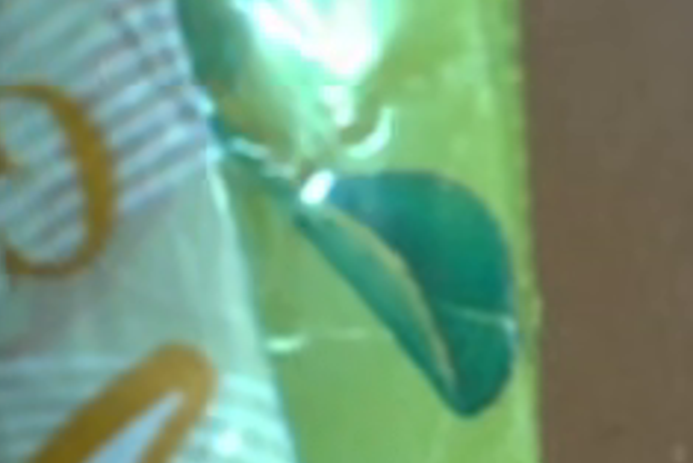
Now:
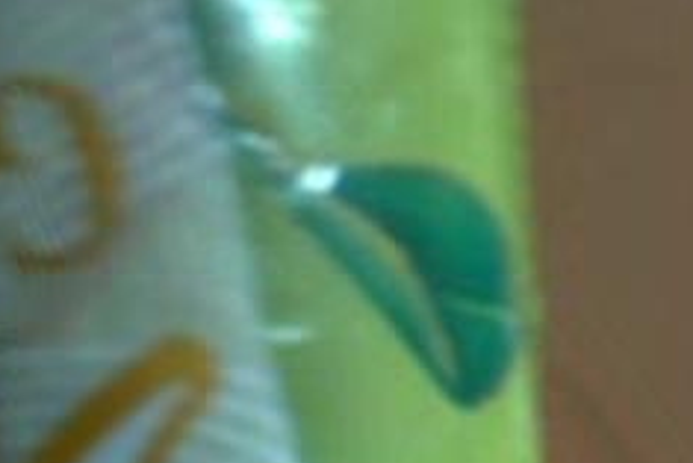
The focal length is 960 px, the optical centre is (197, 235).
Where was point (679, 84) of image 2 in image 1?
[557, 292]
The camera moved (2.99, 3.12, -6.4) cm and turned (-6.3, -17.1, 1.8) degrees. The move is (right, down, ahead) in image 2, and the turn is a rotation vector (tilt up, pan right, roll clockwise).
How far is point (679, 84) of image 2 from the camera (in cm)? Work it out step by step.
Match in image 1: (557, 292)
Lens distortion: small
Corrected for the turn = (557, 292) rotated by (6.3, 17.1, -1.8) degrees = (938, 168)
Disparity in x = 938 − 679 = 259 px
Pixels from centre = 938 − 197 = 741 px
Depth = (focal length × move right − pixels from centre × move ahead) / disparity = (960 × 2.99 − 741 × (-6.4)) / 259 = (2870.4 − (-4742.4)) / 259 = 7612.8 / 259 = 29.4 cm
